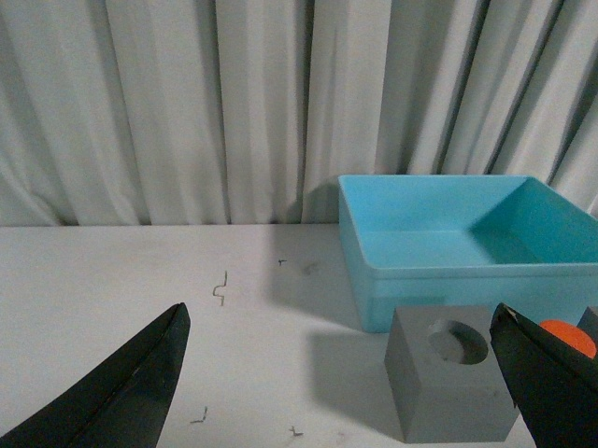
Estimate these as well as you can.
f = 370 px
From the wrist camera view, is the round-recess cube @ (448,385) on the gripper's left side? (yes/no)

No

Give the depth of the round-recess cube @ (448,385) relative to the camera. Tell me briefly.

About 284 mm.

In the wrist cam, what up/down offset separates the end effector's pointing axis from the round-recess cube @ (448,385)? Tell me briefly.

Target offset 176 mm down.

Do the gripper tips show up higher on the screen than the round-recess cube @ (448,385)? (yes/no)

Yes.

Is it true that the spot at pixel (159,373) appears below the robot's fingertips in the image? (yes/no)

Yes.

